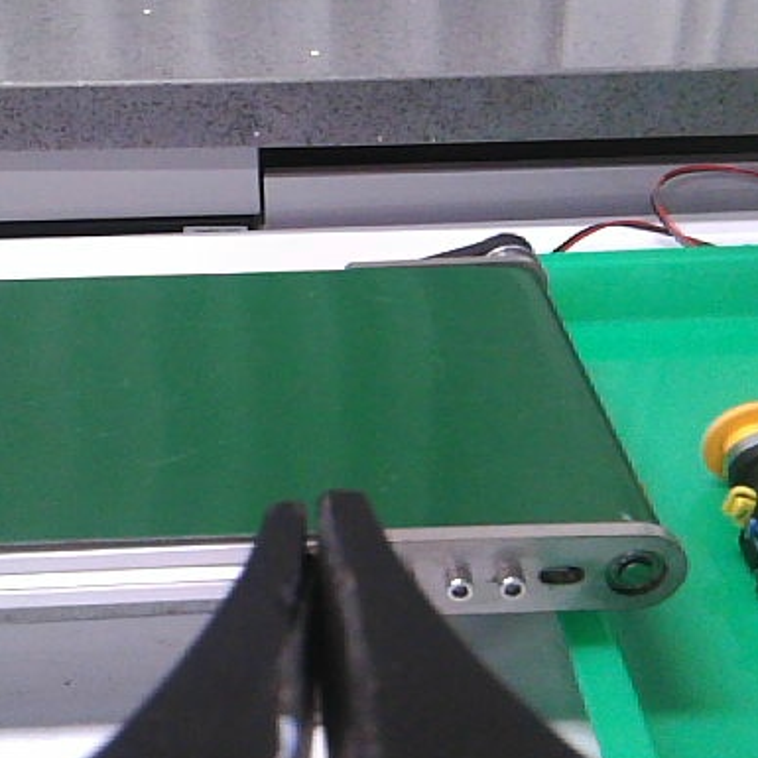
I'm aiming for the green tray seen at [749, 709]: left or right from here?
Right.
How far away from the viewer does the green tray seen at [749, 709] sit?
280 mm.
